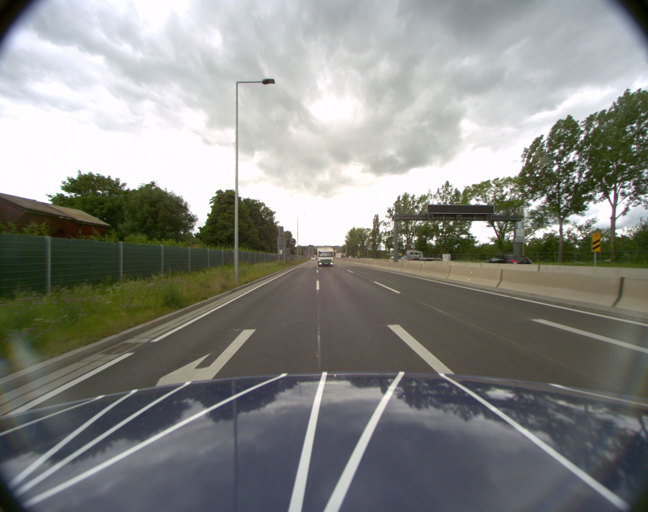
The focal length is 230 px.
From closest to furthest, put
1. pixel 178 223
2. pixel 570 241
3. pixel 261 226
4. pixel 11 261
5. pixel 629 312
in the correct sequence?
pixel 629 312 < pixel 11 261 < pixel 178 223 < pixel 570 241 < pixel 261 226

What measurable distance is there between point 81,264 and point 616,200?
41.0 m

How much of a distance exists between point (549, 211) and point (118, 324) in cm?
4866

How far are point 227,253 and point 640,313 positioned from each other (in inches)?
966

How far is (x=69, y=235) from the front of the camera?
1083 cm

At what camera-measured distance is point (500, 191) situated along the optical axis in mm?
34887

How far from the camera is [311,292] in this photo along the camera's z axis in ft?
35.9

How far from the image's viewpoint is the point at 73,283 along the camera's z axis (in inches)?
304

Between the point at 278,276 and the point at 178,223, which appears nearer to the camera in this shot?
the point at 278,276

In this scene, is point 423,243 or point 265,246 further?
point 423,243

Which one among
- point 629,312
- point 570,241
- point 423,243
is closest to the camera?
point 629,312

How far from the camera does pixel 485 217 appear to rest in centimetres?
2539

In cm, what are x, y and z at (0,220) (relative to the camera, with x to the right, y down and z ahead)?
(-1215, -141, 851)

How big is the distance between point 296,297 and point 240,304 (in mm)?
2187

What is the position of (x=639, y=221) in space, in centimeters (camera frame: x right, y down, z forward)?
(3376, -397, 2442)

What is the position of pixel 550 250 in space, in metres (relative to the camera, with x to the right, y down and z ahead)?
(30.70, -1.12, 31.05)

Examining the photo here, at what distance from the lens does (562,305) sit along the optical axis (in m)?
6.60

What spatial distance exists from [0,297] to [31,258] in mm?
1212

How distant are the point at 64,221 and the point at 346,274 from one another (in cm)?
1705

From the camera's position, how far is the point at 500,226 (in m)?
36.9

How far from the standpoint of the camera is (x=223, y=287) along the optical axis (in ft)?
33.1

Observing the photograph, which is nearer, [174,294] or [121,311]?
[121,311]

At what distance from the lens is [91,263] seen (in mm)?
8236
